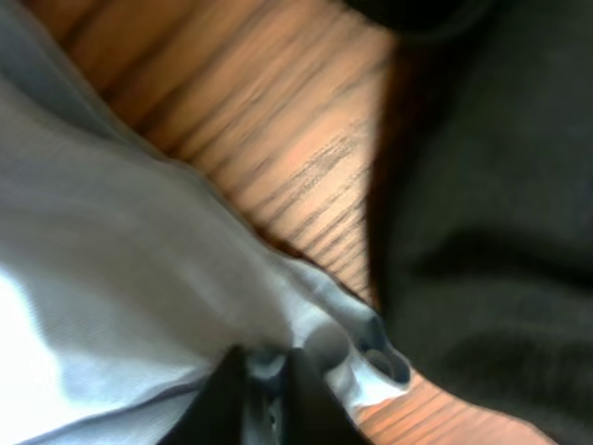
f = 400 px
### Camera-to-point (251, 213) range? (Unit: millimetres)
95 millimetres

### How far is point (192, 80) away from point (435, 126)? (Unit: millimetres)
54 millimetres

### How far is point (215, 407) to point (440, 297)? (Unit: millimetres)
71 millimetres

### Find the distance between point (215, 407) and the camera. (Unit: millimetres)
66 millimetres

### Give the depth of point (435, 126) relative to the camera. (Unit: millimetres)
92 millimetres

